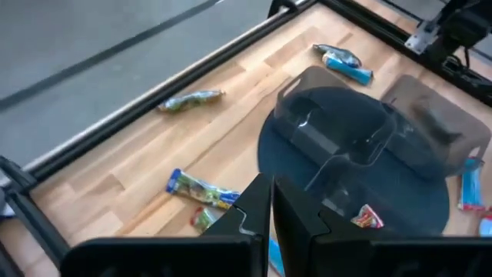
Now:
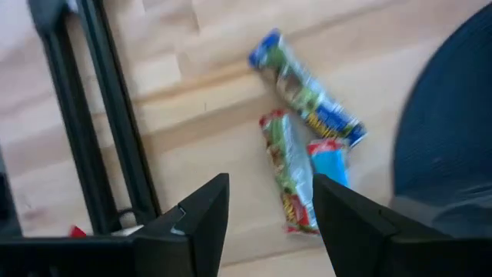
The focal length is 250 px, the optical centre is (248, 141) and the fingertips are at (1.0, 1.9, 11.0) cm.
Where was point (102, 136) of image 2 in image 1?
out of view
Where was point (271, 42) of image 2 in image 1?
[177, 175]
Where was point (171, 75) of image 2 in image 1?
[113, 227]
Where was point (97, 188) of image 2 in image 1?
out of view
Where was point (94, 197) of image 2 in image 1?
out of view
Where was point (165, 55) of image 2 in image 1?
[103, 214]
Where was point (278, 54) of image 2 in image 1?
[184, 178]
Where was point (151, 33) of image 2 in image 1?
[86, 205]
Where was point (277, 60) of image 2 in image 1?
[185, 182]
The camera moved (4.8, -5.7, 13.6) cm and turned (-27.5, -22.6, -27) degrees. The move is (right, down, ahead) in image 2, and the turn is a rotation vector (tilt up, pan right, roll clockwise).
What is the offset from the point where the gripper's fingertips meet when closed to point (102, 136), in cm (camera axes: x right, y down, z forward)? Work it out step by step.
Match in image 1: out of view, so can't triangulate
Depth by eye: about 27.6 cm
Right of the camera = (x - centre x) * depth / focal length = (102 - 248) * 27.6 / 250 = -16.1 cm
Down from the camera = (y - centre y) * depth / focal length = (136 - 141) * 27.6 / 250 = -0.6 cm
From the fingertips = (right, down, depth) - fingertips = (-16.1, -0.6, 27.6) - (1.0, 1.9, 11.0) = (-17.1, -2.5, 16.6) cm
Between the fingers? no
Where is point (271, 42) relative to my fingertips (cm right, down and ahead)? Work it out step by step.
Match in image 1: (177, 175)
Lens distortion: small, but the point shifts too little to triangulate reliably
Depth by eye: about 23.8 cm
Right of the camera = (x - centre x) * depth / focal length = (271 - 248) * 23.8 / 250 = 2.2 cm
Down from the camera = (y - centre y) * depth / focal length = (42 - 141) * 23.8 / 250 = -9.4 cm
From the fingertips = (right, down, depth) - fingertips = (2.2, -9.4, 23.8) - (1.0, 1.9, 11.0) = (1.2, -11.3, 12.8) cm
Between the fingers? no
